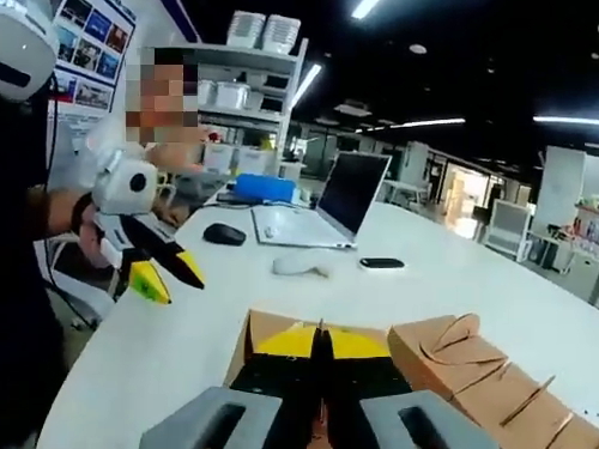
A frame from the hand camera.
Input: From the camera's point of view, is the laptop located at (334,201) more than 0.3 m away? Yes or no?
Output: Yes.
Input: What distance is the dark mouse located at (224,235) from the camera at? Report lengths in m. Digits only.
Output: 0.546
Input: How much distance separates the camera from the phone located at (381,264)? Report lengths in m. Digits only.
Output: 0.549
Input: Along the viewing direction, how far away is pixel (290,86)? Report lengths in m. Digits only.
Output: 1.912
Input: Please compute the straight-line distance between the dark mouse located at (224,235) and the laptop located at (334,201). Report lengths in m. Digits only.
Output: 0.409
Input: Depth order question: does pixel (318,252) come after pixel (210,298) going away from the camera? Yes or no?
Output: Yes.
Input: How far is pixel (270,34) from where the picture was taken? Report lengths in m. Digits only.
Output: 1.808
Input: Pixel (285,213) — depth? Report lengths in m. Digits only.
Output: 0.859
